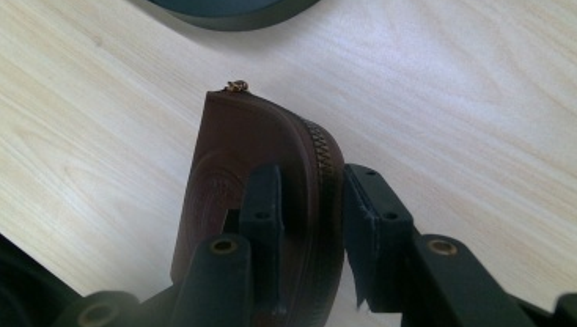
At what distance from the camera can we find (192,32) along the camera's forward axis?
18.9cm

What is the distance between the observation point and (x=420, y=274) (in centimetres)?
6.6

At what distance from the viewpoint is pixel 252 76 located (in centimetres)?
18.6

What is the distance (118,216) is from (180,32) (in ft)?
0.386

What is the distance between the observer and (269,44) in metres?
0.182

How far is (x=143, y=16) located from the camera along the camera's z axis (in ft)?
0.630

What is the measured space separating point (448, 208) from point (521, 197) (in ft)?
0.113

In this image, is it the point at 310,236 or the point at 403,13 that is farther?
the point at 403,13

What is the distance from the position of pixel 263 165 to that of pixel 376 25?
0.338ft

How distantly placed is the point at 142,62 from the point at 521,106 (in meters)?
0.201

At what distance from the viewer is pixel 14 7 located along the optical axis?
20.5cm

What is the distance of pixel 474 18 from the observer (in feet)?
0.543

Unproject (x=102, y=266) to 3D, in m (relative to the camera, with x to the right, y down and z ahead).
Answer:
(-0.121, 0.067, 0.217)

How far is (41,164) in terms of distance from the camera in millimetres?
215

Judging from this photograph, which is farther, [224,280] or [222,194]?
[222,194]

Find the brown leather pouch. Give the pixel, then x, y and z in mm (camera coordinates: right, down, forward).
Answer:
(230, 148), at (-26, -7, 150)

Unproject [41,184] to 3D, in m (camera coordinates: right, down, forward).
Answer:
(-0.161, 0.014, 0.217)

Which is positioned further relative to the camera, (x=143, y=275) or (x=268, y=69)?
(x=143, y=275)
